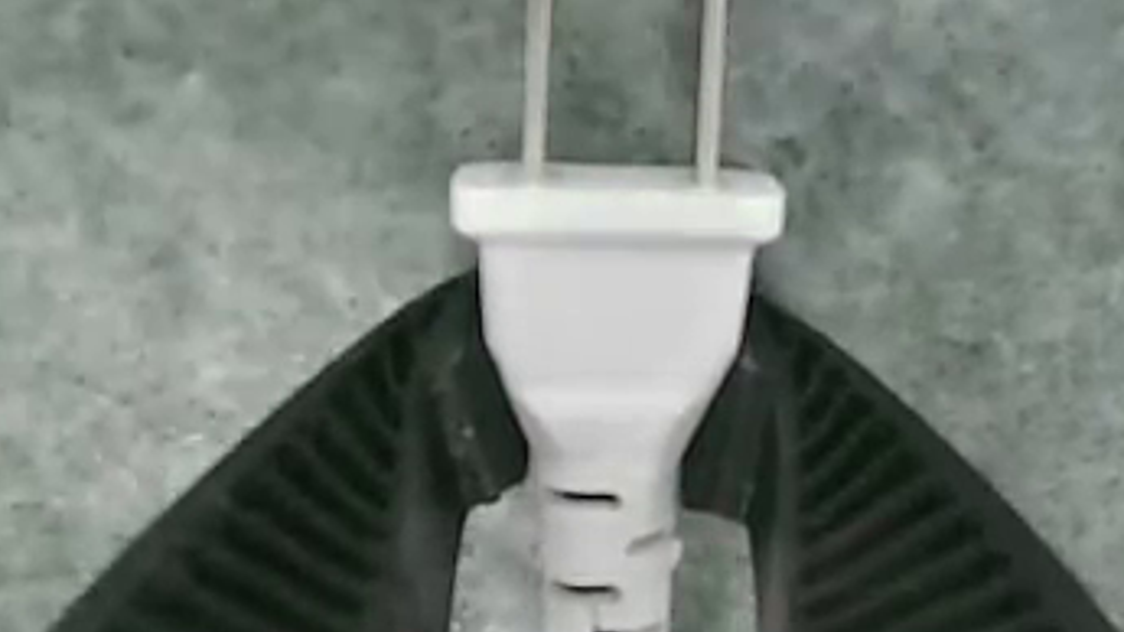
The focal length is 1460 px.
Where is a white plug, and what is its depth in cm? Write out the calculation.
Position in the image: (614, 265)
Endpoints: (491, 346), (746, 291)
Span in pixels = sqrt((746 - 491)^2 + (346 - 291)^2) = 261 px
Physical span ≈ 1.9 cm
Depth = focal length * physical span / span in pixels = 1460 * 1.9 / 261 = 10.6 cm
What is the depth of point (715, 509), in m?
0.114
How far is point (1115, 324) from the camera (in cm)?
12.3
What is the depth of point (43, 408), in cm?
11.9
